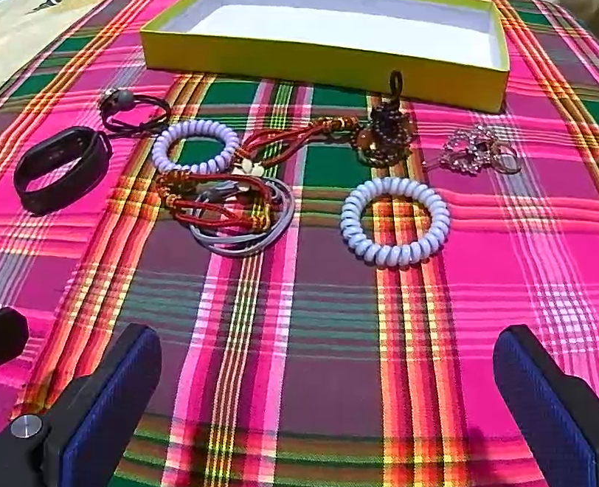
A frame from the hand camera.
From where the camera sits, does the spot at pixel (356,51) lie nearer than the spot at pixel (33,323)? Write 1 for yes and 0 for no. 0
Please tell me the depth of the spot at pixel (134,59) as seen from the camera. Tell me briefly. I'd estimate 35.4 centimetres.
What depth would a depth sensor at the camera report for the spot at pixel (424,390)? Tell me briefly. Somewhere near 16.0 centimetres.
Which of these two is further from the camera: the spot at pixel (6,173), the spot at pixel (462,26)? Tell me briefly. I think the spot at pixel (462,26).
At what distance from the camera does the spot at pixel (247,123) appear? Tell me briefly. 27.8 centimetres.
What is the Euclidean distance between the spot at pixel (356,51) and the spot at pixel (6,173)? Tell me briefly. Looks like 24.9 centimetres.
